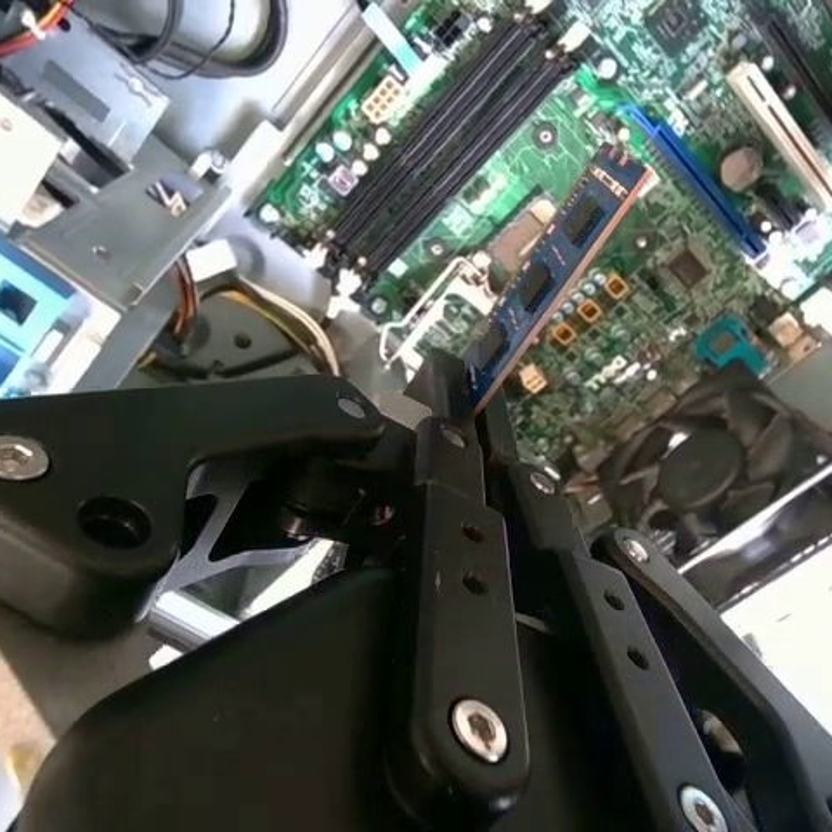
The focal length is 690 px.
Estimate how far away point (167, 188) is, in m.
0.298
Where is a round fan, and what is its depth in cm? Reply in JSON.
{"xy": [695, 467], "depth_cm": 31.2}
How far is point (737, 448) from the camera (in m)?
0.300
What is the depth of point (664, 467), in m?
0.327
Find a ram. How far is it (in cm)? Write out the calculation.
Location: (559, 269)
Edges: (468, 381), (627, 160)
Apparent size = √((627 - 468)² + (381 - 160)²) = 272 px
True size ≈ 5.3 cm
Distance = focal length × true size / apparent size = 690 × 5.3 / 272 = 13.4 cm
